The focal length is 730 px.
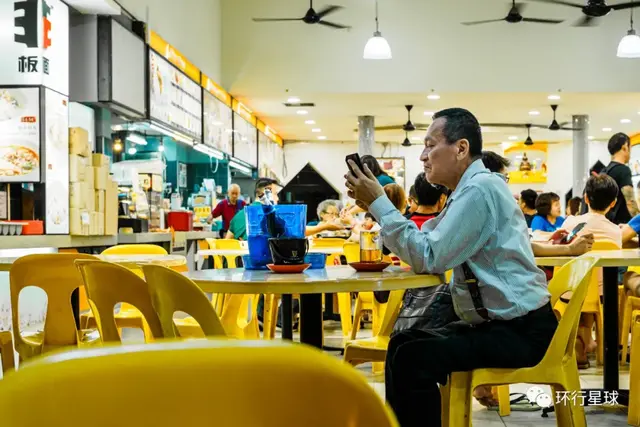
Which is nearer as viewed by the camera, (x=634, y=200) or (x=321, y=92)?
(x=634, y=200)

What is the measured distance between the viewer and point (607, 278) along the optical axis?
3586 millimetres

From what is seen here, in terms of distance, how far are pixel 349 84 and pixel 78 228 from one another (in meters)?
7.13

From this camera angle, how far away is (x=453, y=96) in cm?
1262

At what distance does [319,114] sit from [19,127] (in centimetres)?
964

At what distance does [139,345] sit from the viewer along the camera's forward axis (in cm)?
59

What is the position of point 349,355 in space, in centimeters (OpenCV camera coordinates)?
(12, 56, 288)

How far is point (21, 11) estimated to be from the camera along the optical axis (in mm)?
5340

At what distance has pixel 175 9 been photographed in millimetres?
9289

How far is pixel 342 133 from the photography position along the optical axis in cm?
1755

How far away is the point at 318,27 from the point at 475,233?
34.1ft

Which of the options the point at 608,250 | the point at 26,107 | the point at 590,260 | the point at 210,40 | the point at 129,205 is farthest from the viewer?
the point at 210,40

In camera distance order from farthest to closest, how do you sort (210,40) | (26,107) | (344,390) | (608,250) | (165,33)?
(210,40), (165,33), (26,107), (608,250), (344,390)

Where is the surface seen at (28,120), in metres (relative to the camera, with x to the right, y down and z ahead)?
(-2.19, -0.70, 5.46)

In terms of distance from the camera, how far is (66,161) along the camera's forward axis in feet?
19.2

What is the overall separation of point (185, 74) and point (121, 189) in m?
2.42

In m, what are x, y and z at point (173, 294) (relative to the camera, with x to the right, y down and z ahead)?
(-0.36, 0.20, 1.79)

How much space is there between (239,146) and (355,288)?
35.4ft

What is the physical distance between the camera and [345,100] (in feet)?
42.6

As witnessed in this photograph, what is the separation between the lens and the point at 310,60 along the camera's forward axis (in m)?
12.2

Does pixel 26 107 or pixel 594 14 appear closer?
pixel 26 107

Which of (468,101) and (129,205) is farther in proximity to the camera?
(468,101)

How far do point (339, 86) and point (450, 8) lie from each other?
2.28 m
